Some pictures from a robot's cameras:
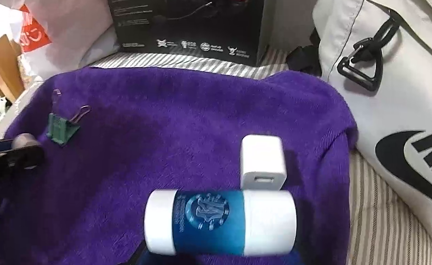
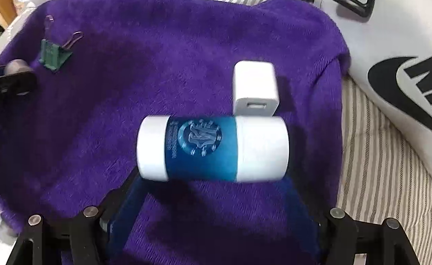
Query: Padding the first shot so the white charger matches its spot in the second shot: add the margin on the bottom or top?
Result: Bottom
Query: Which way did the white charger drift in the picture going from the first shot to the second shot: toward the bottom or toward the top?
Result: Toward the top
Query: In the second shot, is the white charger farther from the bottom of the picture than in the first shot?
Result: Yes
